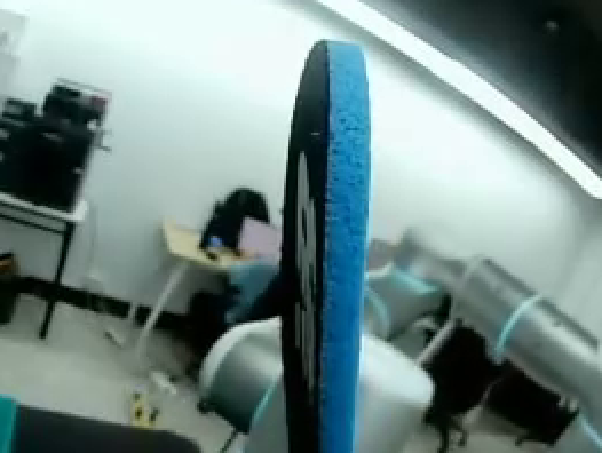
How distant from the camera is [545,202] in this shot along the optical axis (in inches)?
164.01

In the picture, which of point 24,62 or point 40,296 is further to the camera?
point 40,296

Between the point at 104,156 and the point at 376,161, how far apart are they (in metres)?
1.883

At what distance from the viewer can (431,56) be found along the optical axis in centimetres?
297.5

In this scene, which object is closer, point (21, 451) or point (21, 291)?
point (21, 451)

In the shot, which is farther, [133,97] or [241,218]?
[241,218]

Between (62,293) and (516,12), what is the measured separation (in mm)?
3778

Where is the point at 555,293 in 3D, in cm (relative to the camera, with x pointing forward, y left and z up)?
(447.6, -261.8, -63.2)

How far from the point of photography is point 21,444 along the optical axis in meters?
0.700

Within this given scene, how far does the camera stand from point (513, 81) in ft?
10.893

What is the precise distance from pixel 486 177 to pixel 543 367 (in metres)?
3.617

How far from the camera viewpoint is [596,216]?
4.484 metres

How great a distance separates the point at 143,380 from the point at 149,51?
1930 mm

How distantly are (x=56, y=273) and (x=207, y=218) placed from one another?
1.041 metres

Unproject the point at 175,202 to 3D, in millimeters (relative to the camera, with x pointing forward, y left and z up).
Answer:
(3028, 803, 168)

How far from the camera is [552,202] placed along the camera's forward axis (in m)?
4.195

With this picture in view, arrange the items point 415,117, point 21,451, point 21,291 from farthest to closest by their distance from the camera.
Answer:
1. point 415,117
2. point 21,291
3. point 21,451

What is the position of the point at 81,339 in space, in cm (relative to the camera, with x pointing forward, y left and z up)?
(265.7, 134.1, -63.6)

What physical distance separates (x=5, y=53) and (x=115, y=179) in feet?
3.498

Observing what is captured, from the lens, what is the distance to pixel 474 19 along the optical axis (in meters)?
3.093

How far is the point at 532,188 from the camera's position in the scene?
160.86 inches

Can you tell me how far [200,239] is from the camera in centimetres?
297.2

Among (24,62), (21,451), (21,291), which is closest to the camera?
(21,451)
